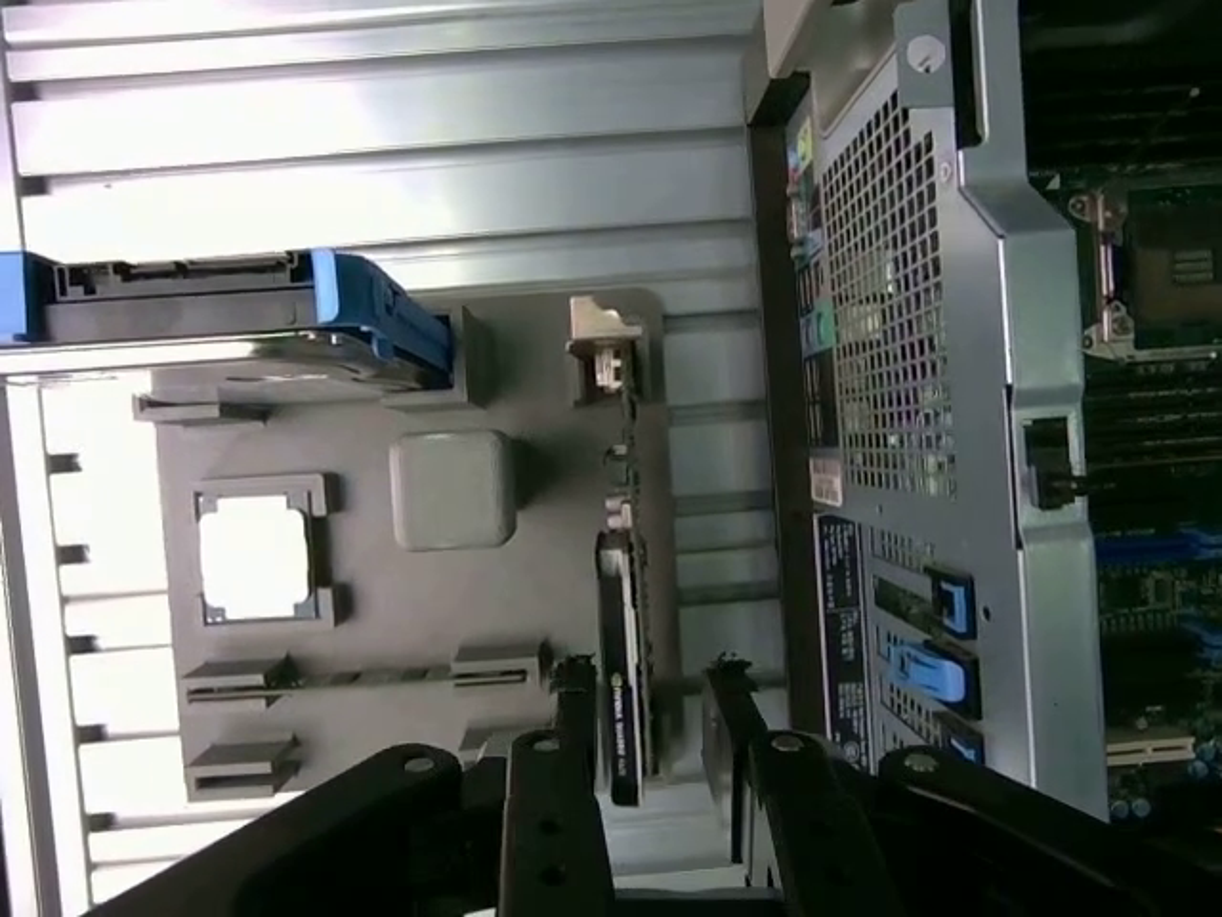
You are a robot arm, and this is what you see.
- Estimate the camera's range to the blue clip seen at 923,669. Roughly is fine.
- 20cm
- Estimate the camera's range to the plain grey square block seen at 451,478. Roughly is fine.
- 18cm
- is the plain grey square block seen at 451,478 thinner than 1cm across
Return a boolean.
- False
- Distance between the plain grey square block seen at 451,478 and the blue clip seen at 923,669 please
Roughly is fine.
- 13cm
